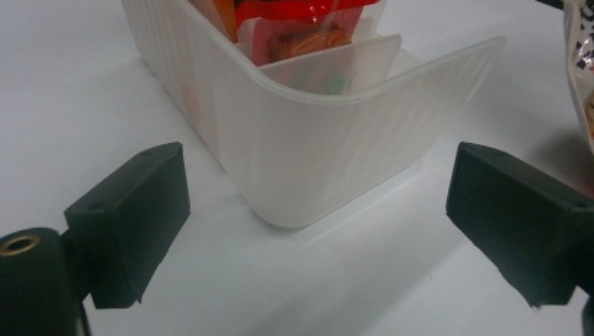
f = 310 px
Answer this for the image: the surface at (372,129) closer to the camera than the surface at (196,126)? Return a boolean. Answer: True
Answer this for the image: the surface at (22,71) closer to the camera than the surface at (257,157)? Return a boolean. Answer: False
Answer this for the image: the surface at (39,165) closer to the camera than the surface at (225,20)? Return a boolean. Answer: False
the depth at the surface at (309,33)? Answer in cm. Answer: 16.0 centimeters.
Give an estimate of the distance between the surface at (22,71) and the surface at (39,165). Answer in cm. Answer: 10.6 centimeters.
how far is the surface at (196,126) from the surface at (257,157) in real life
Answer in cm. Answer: 8.2 centimeters.
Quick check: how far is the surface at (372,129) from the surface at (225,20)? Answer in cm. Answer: 8.7 centimeters.
